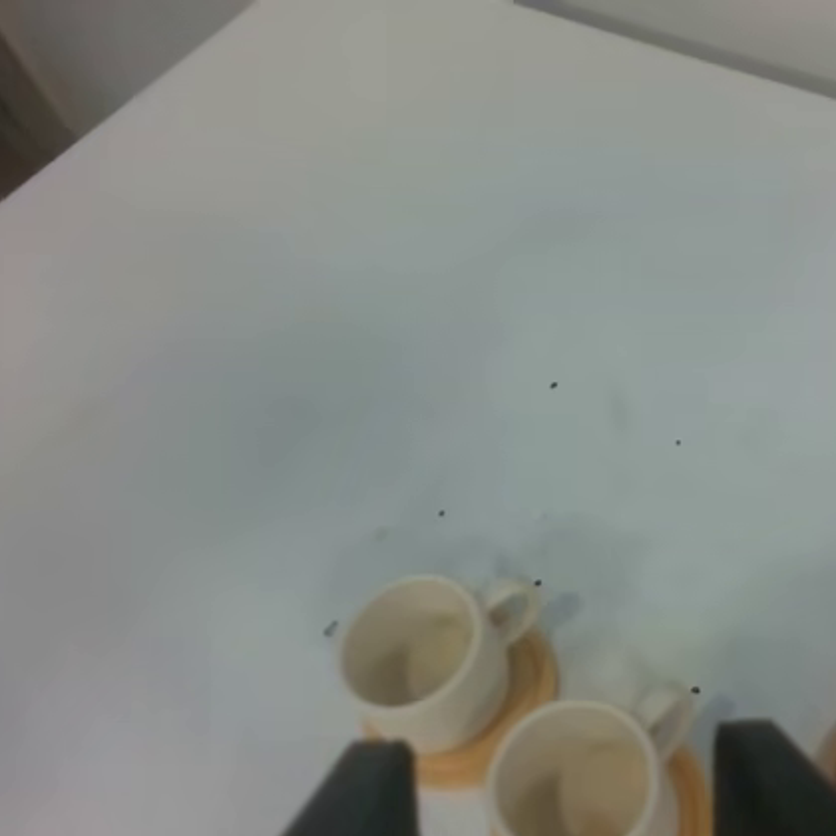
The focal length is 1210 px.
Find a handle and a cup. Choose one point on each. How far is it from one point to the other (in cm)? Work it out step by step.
Handle: pixel (510, 618), depth ≈ 45.7 cm
Cup: pixel (426, 647), depth ≈ 47.1 cm
Offset across the image ≈ 3.5 cm
Depth offset = 47.1 − 45.7 = 1.4 cm
Total distance = √(offset across the image² + depth offset²) = √(3.5² + 1.4²) = 3.8 cm
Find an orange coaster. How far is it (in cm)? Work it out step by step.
Position in the image: (458, 767)
Edges: (433, 788), (552, 651)
Size in the image = √((552 − 433)² + (788 − 651)²) = 181 px
Physical size ≈ 6.6 cm
Depth = focal length × physical size / size in the image = 1210 × 6.6 / 181 = 44.1 cm
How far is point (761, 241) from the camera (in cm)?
53.9
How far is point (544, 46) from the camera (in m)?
0.680
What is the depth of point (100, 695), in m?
0.504
